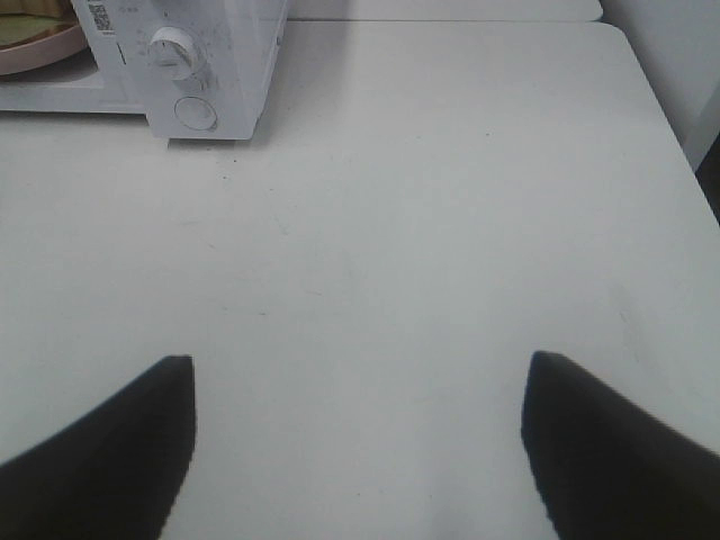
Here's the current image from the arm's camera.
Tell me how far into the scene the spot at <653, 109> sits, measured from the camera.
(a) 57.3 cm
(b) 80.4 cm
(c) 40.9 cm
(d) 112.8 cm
(a) 57.3 cm

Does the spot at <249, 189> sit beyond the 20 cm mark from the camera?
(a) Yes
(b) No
(a) Yes

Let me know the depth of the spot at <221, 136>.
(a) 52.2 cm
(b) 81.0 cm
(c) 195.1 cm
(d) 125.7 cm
(a) 52.2 cm

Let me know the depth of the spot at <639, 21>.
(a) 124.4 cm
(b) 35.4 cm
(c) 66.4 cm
(c) 66.4 cm

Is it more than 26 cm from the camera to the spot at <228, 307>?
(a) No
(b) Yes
(b) Yes

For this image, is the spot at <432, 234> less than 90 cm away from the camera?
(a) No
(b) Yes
(b) Yes

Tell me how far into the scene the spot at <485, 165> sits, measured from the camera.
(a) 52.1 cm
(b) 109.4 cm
(a) 52.1 cm

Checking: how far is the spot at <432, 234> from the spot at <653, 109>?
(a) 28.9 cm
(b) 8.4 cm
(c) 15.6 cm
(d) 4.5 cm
(a) 28.9 cm

